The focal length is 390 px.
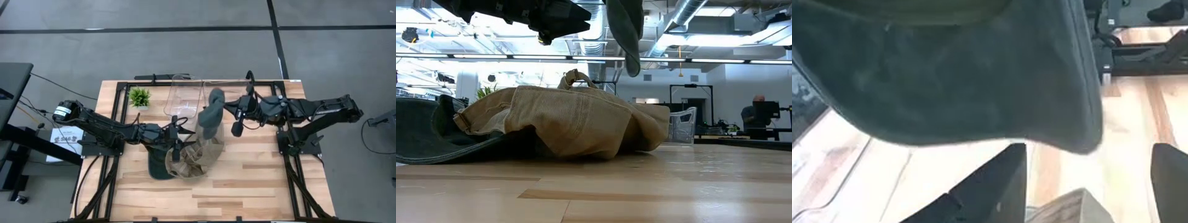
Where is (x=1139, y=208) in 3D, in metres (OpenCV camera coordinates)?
(0.144, 0.094, 0.362)

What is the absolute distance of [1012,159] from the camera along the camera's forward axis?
95 millimetres

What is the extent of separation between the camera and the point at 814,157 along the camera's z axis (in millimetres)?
536

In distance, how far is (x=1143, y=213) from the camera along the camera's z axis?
357 mm

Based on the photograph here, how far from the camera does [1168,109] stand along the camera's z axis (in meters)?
0.485

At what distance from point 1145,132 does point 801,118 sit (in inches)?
18.68

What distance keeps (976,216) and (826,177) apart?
46.9 cm

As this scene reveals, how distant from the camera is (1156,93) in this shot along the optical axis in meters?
0.520

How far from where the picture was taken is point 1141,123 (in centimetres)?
47.1

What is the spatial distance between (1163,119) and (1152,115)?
16mm

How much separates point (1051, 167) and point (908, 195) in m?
0.156

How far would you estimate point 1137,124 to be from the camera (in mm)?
473

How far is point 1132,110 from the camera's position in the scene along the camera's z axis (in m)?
0.497

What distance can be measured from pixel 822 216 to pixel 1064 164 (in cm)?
25.8

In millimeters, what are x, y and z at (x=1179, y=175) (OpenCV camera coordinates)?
(42, 14, 81)

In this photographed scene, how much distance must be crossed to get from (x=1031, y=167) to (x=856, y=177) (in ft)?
0.661

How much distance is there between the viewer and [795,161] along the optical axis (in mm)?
534

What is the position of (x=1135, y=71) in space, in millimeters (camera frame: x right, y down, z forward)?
(219, -59, 566)
